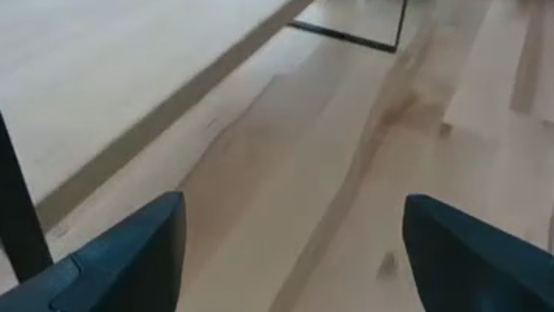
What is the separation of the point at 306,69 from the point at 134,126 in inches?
12.56

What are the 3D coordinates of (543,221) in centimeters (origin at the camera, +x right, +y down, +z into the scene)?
(16.9, 4.1, 33.0)

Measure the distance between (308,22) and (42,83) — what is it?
1.292 feet

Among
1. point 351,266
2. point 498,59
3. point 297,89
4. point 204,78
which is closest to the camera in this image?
point 204,78

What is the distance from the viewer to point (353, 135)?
1.272 feet

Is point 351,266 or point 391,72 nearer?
point 351,266

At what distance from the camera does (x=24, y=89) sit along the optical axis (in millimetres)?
166

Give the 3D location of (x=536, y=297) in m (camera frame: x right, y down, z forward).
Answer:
(0.033, 0.018, 0.067)

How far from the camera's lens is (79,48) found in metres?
0.187

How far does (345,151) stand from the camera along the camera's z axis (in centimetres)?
37.3

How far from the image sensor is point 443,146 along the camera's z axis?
38.2 cm

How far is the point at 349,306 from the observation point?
27.8 centimetres

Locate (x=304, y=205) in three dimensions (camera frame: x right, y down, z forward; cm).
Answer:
(1.8, 3.2, 33.1)

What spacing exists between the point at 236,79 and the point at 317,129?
95mm

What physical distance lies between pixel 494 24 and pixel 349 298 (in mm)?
386

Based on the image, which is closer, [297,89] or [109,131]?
[109,131]

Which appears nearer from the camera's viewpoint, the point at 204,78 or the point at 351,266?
the point at 204,78

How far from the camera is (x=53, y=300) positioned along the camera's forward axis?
0.200 ft

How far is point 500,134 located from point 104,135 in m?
0.333

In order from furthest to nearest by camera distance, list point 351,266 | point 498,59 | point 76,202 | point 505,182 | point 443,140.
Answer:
point 498,59
point 443,140
point 505,182
point 351,266
point 76,202

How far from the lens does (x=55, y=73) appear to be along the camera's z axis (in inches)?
6.82

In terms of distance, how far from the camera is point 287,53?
47.9 cm

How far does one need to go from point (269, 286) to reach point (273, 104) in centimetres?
17.2
